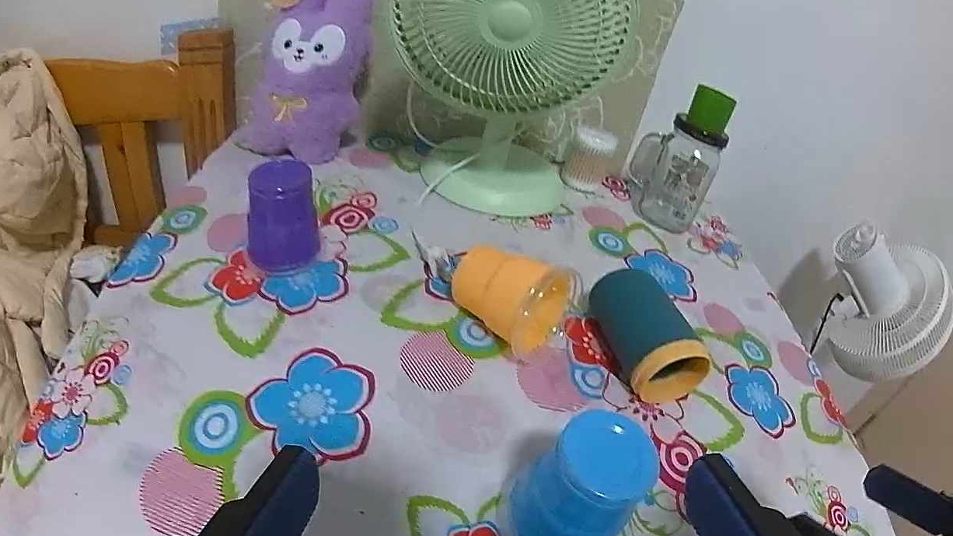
(1) dist the purple cup seen at (281, 218) to the orange cup seen at (513, 300)?
Solution: approximately 19.1 centimeters
(2) How long is the orange cup seen at (513, 300) in reality?
Solution: approximately 9.5 centimeters
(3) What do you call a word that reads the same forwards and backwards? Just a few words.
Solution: A palindrome
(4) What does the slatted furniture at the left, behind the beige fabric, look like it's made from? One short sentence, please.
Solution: It appears to be made of wood.
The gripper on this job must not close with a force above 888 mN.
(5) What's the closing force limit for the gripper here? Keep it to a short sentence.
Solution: The closing force limit is 888 mN.
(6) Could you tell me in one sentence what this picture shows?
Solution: A table with a floral cloth holds several colourful cups, a fan, a plush toy and a glass jar, with a second fan off to the right.
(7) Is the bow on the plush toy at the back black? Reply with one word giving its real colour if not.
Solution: Yellow
(8) Not the length, the width: how wide is the dark green cup seen at (649, 335)?
Solution: approximately 6.5 centimeters
